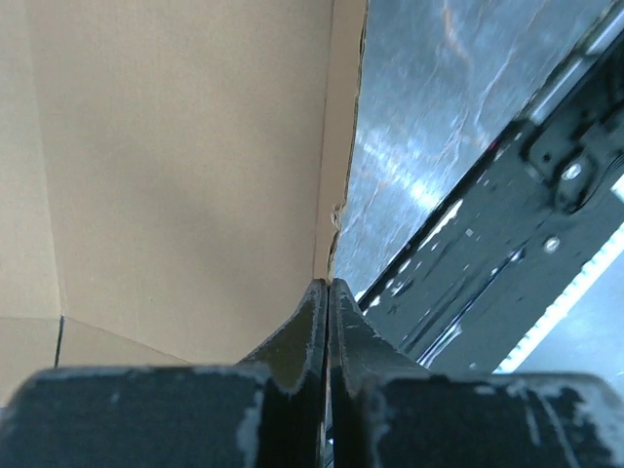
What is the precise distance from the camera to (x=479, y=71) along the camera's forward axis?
0.284 metres

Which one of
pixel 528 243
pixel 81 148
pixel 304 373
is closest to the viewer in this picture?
pixel 304 373

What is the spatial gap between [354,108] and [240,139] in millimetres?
79

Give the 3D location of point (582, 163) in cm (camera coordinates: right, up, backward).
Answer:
(19.3, 5.0, -28.9)

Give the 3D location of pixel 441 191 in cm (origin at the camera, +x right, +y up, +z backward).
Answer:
(9.2, 3.0, -29.6)

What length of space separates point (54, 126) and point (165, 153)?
0.223ft

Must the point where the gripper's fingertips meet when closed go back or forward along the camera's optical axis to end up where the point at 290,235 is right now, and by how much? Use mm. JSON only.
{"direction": "forward", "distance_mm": 142}

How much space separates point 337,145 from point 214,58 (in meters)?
0.094

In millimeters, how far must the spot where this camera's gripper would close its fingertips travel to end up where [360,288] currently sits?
159

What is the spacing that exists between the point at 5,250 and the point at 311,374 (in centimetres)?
28.5

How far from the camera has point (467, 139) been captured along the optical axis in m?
0.291

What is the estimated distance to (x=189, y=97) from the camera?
10.48 inches

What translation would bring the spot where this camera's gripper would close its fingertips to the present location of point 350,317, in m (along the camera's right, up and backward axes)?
(0.004, -0.002, 0.044)

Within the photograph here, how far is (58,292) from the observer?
0.286m

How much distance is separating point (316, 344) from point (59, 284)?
0.257 meters

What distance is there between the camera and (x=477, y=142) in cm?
29.2

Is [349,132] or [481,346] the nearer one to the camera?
[349,132]

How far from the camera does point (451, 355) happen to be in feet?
1.031

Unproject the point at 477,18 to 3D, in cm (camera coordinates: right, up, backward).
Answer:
(11.2, 14.6, -27.8)

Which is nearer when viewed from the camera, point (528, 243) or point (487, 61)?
point (487, 61)

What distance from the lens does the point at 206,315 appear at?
0.293m

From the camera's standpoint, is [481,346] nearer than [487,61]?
No

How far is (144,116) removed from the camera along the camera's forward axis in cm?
26.8

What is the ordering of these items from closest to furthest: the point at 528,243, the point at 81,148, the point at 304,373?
the point at 304,373 → the point at 81,148 → the point at 528,243

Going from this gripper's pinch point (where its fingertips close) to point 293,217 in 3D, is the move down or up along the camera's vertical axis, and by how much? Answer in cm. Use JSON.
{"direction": "up", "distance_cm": 3.0}

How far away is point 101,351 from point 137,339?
2.3cm

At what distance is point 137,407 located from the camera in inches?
1.27
